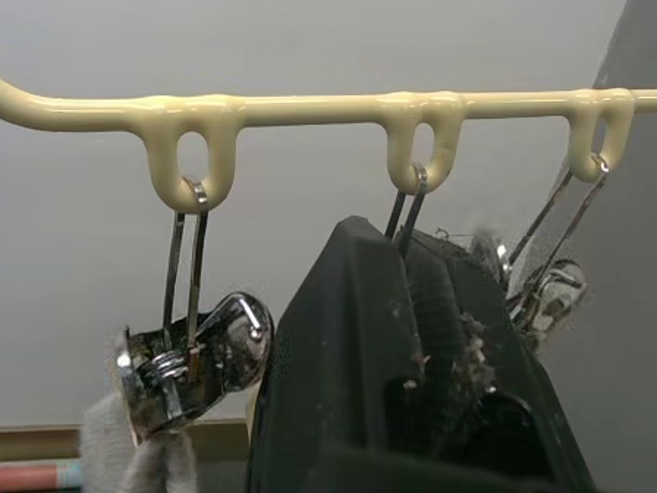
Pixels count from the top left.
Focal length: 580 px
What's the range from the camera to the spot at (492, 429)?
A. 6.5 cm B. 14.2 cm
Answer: A
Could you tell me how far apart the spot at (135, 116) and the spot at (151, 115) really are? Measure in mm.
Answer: 3 mm
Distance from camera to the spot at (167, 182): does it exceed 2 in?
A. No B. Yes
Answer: B
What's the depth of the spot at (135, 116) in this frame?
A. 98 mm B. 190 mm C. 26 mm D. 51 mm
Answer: A
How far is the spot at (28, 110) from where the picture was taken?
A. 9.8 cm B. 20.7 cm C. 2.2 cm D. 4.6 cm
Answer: A
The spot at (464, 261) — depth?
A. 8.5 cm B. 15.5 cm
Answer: A
